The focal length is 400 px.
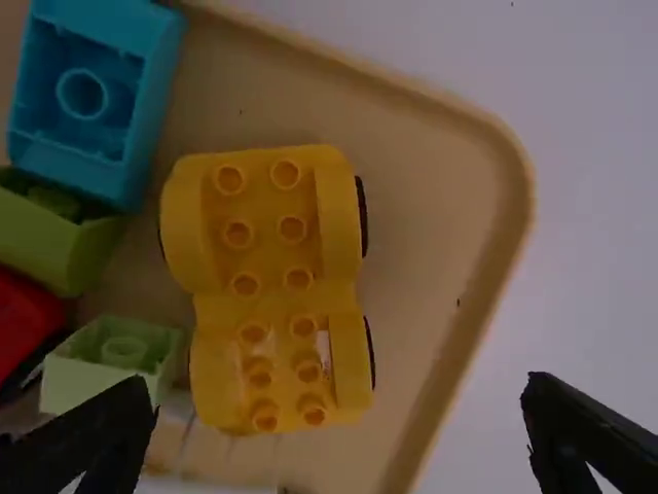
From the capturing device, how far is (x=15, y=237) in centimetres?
11.2

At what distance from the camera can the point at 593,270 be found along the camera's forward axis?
15.8 centimetres

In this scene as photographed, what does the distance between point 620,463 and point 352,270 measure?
76 millimetres

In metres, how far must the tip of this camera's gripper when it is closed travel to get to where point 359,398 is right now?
0.037

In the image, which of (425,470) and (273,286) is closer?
(273,286)

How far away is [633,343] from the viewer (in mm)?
168

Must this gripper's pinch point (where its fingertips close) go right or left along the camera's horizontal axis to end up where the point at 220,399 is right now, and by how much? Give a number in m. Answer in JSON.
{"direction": "left", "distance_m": 0.037}

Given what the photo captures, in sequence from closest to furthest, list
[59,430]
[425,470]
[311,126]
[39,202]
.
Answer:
[59,430] < [39,202] < [311,126] < [425,470]

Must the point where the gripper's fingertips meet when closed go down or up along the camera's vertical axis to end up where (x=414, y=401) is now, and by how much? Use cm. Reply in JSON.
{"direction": "down", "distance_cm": 2.7}

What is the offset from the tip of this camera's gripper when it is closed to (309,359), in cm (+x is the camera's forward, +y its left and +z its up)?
(3.4, 0.9, 0.0)

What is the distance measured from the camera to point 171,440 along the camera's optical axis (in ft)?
0.519

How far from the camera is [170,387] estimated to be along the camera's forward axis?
0.144 meters

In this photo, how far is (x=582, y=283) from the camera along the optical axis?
15.9cm

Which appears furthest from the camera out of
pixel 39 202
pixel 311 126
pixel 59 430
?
pixel 311 126

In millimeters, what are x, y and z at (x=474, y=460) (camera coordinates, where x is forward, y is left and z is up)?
(176, -60, -93)

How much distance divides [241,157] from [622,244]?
5.83 inches

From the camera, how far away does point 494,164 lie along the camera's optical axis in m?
0.141

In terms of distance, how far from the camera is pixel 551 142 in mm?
145

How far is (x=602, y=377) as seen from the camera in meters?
0.171

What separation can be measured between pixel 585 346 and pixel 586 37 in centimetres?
11.9

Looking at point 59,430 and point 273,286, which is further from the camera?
point 273,286

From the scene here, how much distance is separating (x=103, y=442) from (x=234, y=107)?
0.332ft

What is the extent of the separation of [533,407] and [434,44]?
0.376ft

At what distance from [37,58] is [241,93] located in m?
0.054

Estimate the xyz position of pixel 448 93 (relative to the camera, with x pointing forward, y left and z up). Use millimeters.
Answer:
(129, -36, 51)

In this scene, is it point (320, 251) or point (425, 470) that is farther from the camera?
point (425, 470)

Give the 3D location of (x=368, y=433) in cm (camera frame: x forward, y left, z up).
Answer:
(16.4, -1.3, -7.5)
